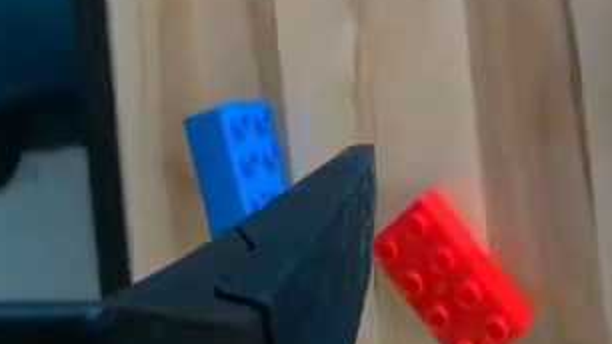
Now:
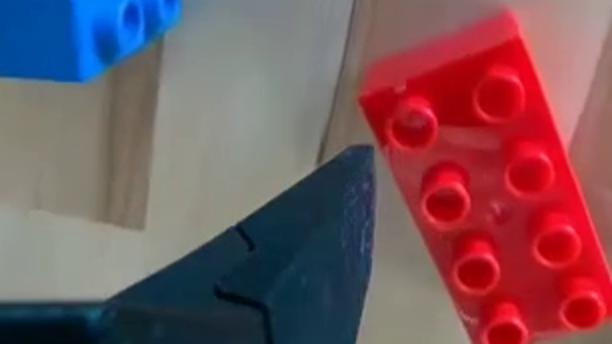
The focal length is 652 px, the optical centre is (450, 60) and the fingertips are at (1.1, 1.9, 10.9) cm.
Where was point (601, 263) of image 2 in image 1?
[496, 300]
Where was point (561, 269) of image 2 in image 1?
[474, 309]
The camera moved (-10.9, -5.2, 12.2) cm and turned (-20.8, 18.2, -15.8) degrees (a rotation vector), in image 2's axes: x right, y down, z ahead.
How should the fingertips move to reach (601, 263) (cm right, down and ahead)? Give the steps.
Same point in image 1: (496, 300)
Lens distortion: small
With the camera's turn undone = (496, 300) rotated by (20.8, -18.2, 15.8) degrees = (255, 33)
Shift in x = 255 - 601 = -346 px
Pixels from centre = 255 - 450 = -195 px
Depth = (focal length * move right - pixels from centre * move ahead) / shift = (652 * (-10.9) - (-195) * 12.2) / (-346) = (-7106.8 - (-2379)) / (-346) = -4727.8 / (-346) = 13.7 cm
Right of the camera = (x - centre x) * depth / focal length = (601 - 450) * 13.7 / 652 = 3.2 cm
Down from the camera = (y - centre y) * depth / focal length = (263 - 60) * 13.7 / 652 = 4.3 cm
Offset = (right, down, depth) - fingertips = (3.2, 4.3, 13.7) - (1.1, 1.9, 10.9) = (2.1, 2.4, 2.8) cm
If I closed now, would that point be between the fingertips? no
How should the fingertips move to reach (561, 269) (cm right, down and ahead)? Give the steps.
Same point in image 1: (474, 309)
Lens distortion: small
With the camera's turn undone = (474, 309) rotated by (20.8, -18.2, 15.8) degrees = (231, 37)
Shift in x = 231 - 561 = -330 px
Pixels from centre = 231 - 450 = -219 px
Depth = (focal length * move right - pixels from centre * move ahead) / shift = (652 * (-10.9) - (-219) * 12.2) / (-330) = (-7106.8 - (-2671.8)) / (-330) = -4435 / (-330) = 13.4 cm
Right of the camera = (x - centre x) * depth / focal length = (561 - 450) * 13.4 / 652 = 2.3 cm
Down from the camera = (y - centre y) * depth / focal length = (269 - 60) * 13.4 / 652 = 4.3 cm
Offset = (right, down, depth) - fingertips = (2.3, 4.3, 13.4) - (1.1, 1.9, 10.9) = (1.2, 2.4, 2.5) cm
If I closed now, would that point be between the fingertips? no
